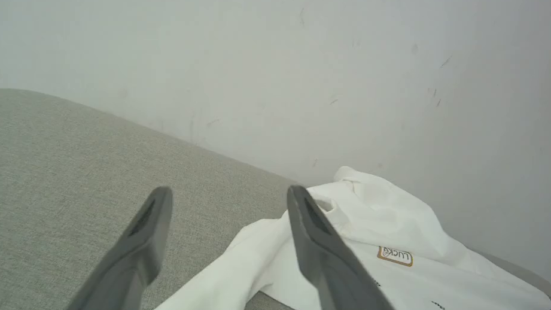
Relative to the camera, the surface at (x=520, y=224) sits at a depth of 28.3 inches.
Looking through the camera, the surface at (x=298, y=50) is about 20.2 inches away.
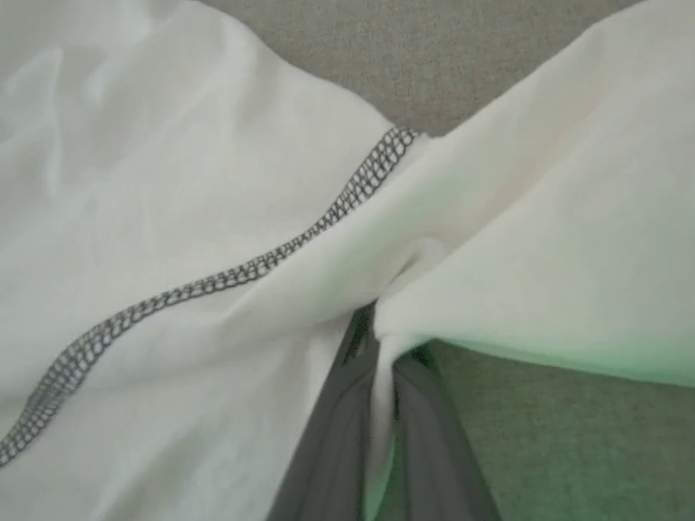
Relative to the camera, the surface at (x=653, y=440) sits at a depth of 3.0 inches.
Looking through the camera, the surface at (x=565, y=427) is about 3.2 inches away.
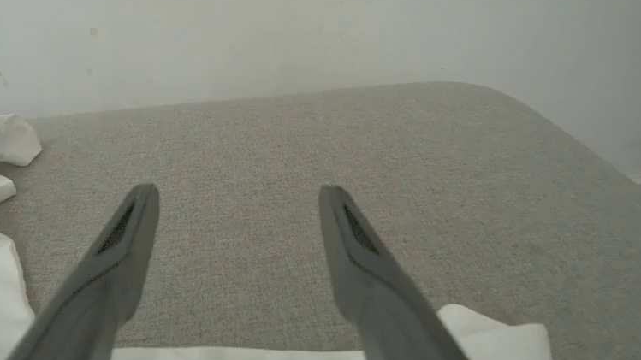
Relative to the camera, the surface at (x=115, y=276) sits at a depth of 3.0 inches.
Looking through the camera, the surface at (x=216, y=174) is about 11.5 inches away.
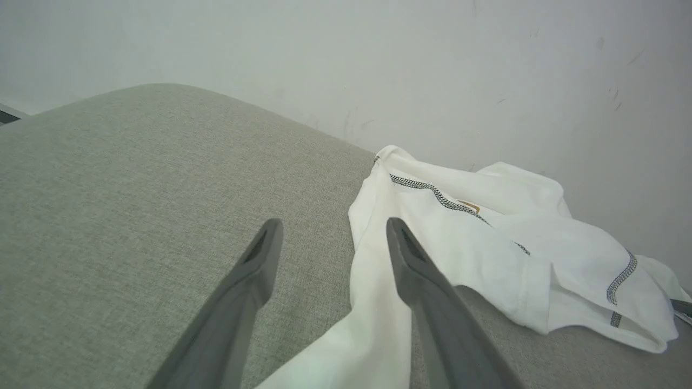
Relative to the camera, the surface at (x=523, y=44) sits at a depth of 15.6 inches.
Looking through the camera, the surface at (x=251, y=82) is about 19.9 inches away.
